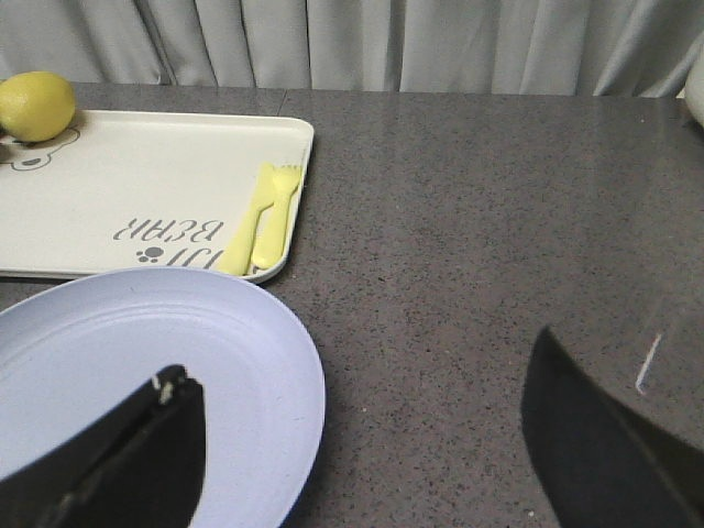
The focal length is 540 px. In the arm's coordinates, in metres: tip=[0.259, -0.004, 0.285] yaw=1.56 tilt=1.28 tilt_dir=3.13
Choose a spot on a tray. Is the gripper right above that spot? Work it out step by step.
Tray: pixel (130, 189)
Where the gripper would land: below the picture
Offset right in the picture: about -0.205 m
Offset up in the picture: about 0.355 m
Picture right, in the arm's axes = (cos(yaw), sin(yaw)) = (cos(1.56), sin(1.56)) = (0.011, 1.000)
Picture up, in the arm's axes = (-sin(yaw), cos(yaw)) = (-1.000, 0.011)
Move = offset right * picture right + offset up * picture up = -0.205 * (0.011, 1.000) + 0.355 * (-1.000, 0.011) = (-0.357, -0.201) m
Goal = tip + move = (0.259, -0.004) + (-0.357, -0.201) = (-0.098, -0.205) m
Distance to move = sqrt((-0.357)^2 + (-0.201)^2) = 0.410 m
Lined up (within 0.02 m)? 0.410 >= 0.02, so no
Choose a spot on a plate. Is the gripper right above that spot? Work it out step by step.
Plate: pixel (81, 343)
Where the gripper would land: below the picture
Offset right in the picture: about -0.178 m
Offset up in the picture: about 0.169 m
Picture right, in the arm's axes = (cos(yaw), sin(yaw)) = (cos(1.56), sin(1.56)) = (0.011, 1.000)
Picture up, in the arm's axes = (-sin(yaw), cos(yaw)) = (-1.000, 0.011)
Move = offset right * picture right + offset up * picture up = -0.178 * (0.011, 1.000) + 0.169 * (-1.000, 0.011) = (-0.171, -0.176) m
Goal = tip + move = (0.259, -0.004) + (-0.171, -0.176) = (0.088, -0.180) m
Distance to move = sqrt((-0.171)^2 + (-0.176)^2) = 0.245 m
Lined up (within 0.02 m)? 0.245 >= 0.02, so no
